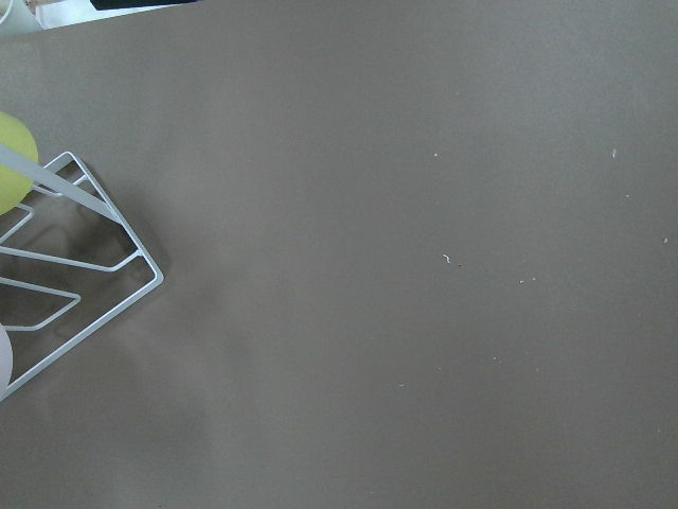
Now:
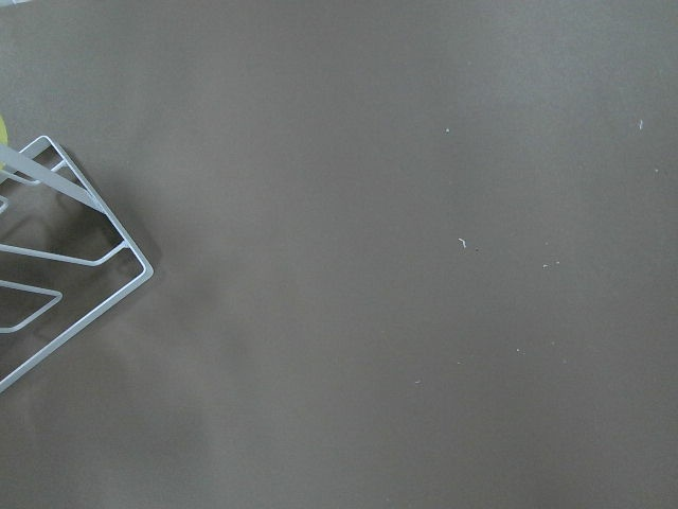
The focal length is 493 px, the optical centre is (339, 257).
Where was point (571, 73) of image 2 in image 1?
[551, 105]
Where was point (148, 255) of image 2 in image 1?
[159, 262]
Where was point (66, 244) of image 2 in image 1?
[84, 251]
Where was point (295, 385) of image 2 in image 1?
[290, 385]
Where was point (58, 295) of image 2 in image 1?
[77, 297]
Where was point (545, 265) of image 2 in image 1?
[522, 281]
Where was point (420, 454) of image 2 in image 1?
[402, 451]
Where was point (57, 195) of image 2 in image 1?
[78, 206]
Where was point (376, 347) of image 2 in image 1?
[365, 352]
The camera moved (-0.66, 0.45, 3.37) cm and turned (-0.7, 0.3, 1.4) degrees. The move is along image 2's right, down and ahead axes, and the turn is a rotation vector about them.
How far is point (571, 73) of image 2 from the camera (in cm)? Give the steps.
Same point in image 1: (551, 105)
Lens distortion: small
Without the rotation = (551, 105) rotated by (0.7, -0.3, -1.4) degrees = (545, 94)
Disparity in x = 545 - 571 = -26 px
Pixels from centre = 545 - 339 = 206 px
Depth = (focal length * move right - pixels from centre * move ahead) / disparity = (493 * (-0.66) - 206 * 3.37) / (-26) = (-325.38 - 694.22) / (-26) = -1019.6 / (-26) = 39.2 cm
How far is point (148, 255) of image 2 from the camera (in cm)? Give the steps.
Same point in image 1: (159, 262)
Lens distortion: small
Without the rotation = (159, 262) rotated by (0.7, -0.3, -1.4) degrees = (156, 260)
Disparity in x = 156 - 148 = 8 px, too small to triangulate
Estimated depth ~ 36.2 cm
